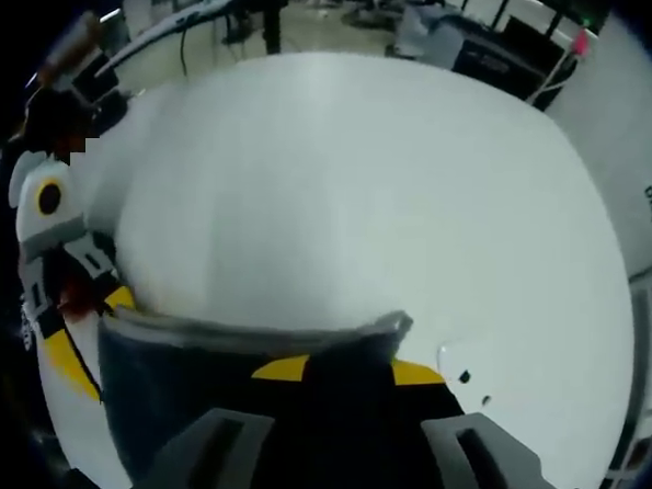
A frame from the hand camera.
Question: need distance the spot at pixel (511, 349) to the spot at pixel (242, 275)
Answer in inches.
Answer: 9.0 inches

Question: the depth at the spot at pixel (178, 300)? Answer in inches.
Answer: 5.8 inches

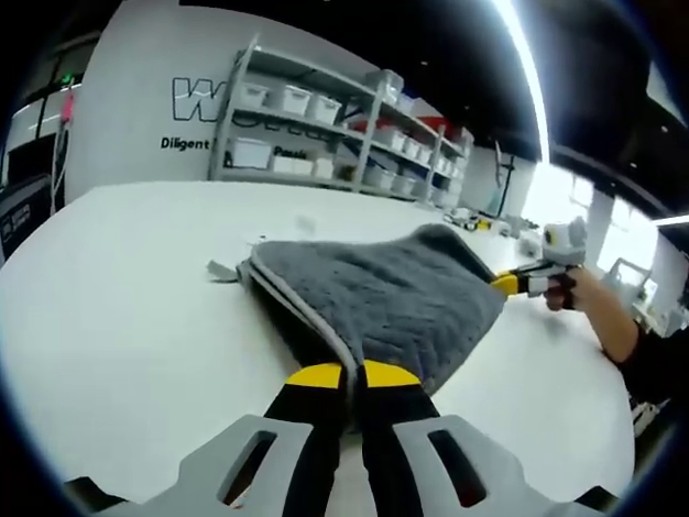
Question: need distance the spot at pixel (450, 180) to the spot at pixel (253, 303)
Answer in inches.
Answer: 195.6 inches

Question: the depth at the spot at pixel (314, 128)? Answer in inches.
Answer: 100.1 inches

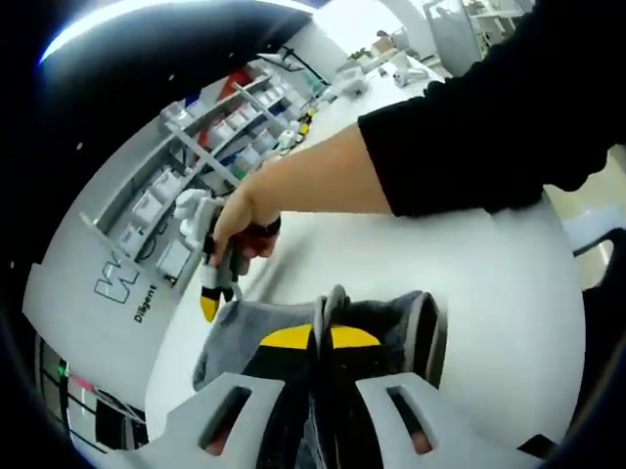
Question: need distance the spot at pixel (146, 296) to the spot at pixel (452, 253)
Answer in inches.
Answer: 109.7 inches

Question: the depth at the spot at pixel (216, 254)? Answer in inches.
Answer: 9.9 inches

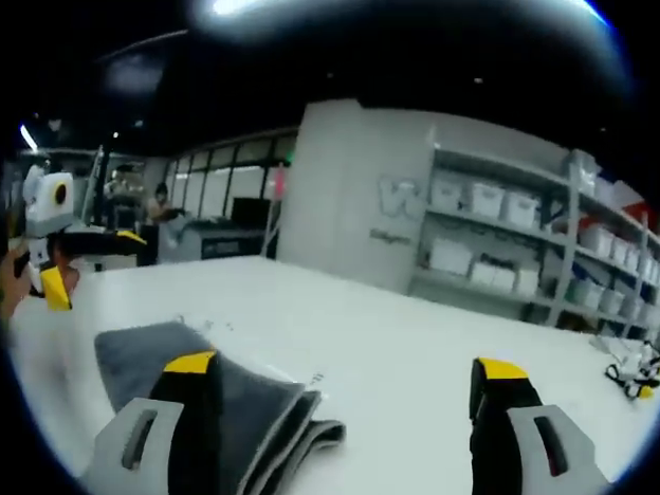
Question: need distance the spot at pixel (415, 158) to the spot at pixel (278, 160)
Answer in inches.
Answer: 93.6 inches

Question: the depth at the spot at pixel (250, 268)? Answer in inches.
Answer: 33.1 inches

